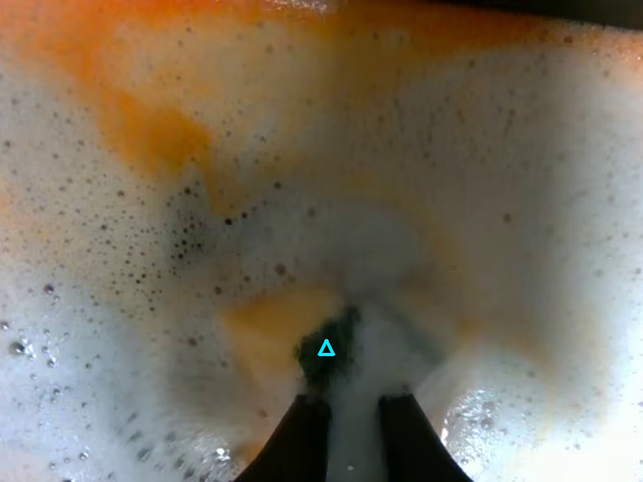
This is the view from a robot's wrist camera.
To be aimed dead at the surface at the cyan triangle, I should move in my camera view up.
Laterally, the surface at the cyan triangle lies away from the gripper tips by 0.004 metres left.
